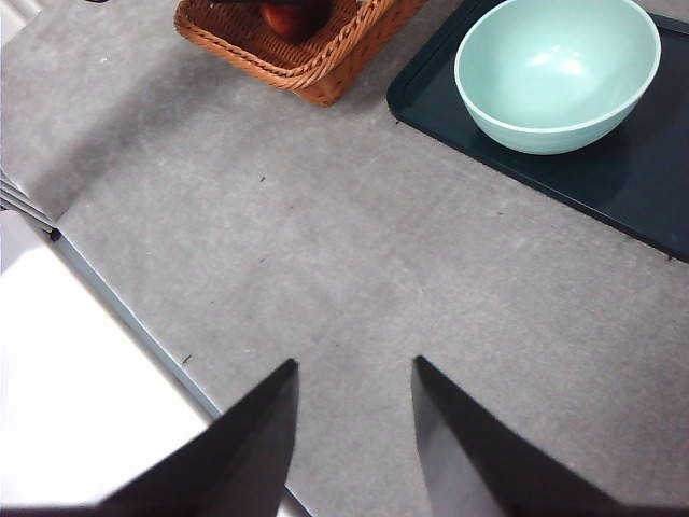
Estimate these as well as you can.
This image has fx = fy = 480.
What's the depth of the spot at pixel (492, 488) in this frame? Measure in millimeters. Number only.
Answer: 69
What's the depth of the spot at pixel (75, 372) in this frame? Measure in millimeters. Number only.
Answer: 386
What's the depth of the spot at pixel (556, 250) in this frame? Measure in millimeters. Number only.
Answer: 313
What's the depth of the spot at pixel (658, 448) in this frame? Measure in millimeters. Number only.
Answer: 254
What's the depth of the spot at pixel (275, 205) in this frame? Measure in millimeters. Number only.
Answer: 397
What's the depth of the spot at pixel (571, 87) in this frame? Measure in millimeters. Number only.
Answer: 351
